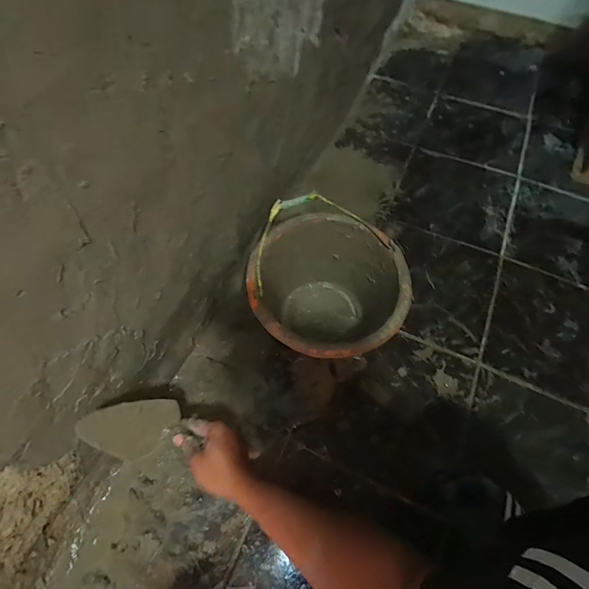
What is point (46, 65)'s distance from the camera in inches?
10.98

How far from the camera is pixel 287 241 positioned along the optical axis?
2.302ft

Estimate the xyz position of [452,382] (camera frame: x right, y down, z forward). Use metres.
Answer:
(0.329, 0.183, 0.735)

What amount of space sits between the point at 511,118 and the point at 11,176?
1202 mm

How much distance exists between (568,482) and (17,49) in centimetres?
98.4

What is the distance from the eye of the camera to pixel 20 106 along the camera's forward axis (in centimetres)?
27.5

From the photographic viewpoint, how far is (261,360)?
2.453 ft

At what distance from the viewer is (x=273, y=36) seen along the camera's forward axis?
540 millimetres

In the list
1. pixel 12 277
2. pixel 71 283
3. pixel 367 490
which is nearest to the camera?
pixel 12 277

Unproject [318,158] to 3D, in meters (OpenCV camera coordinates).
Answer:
(0.069, -0.383, 0.991)

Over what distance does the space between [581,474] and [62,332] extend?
90.9 centimetres

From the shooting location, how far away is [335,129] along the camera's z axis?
102.9 cm

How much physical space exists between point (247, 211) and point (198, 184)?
20.3cm

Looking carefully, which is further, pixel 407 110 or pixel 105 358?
pixel 407 110

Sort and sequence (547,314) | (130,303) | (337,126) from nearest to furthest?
(130,303), (547,314), (337,126)

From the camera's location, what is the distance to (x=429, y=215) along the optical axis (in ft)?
3.186

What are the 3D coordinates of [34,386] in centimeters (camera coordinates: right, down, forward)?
(-28.8, 10.2, 39.0)

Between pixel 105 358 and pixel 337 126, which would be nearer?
pixel 105 358

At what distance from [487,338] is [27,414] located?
2.671 ft

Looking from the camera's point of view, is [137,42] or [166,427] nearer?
[137,42]

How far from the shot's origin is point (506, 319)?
0.825m

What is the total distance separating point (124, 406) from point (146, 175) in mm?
301

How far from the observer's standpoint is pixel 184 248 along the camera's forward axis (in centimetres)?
56.2
